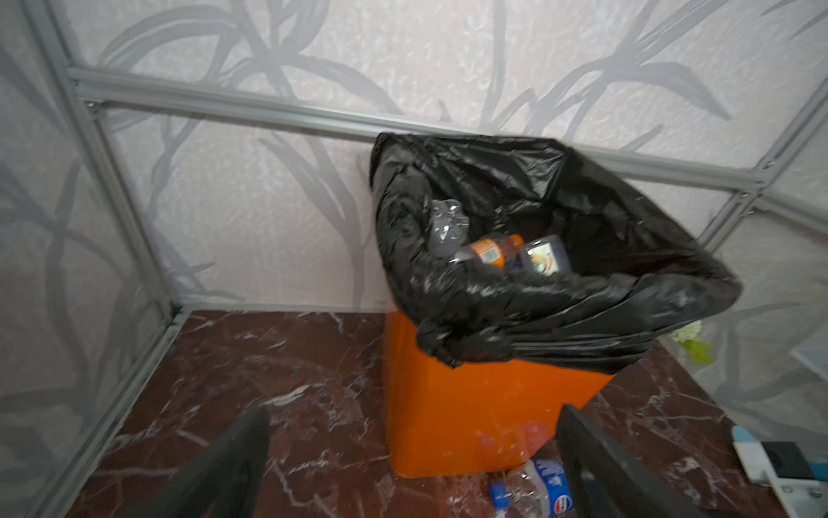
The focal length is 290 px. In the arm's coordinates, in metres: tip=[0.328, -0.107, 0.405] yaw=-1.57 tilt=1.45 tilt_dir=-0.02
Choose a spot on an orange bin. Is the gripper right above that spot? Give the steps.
Orange bin: pixel (470, 418)
Where the gripper would land: below the image
Gap right in the image ≈ 0.107 m
Gap up in the image ≈ 0.130 m
Image right, in the arm's axes = (cos(yaw), sin(yaw)) = (cos(-1.57), sin(-1.57)) = (0.001, -1.000)
Image up, in the arm's axes = (-sin(yaw), cos(yaw)) = (1.000, 0.001)
Move = gap right * image right + gap up * image up = 0.107 * (0.001, -1.000) + 0.130 * (1.000, 0.001) = (0.130, -0.107) m
Target = tip + move = (0.328, -0.107) + (0.130, -0.107) = (0.458, -0.214) m
Distance to move = sqrt(0.130^2 + (-0.107)^2) = 0.168 m
Lined up (within 0.02 m)? 0.168 >= 0.02, so no
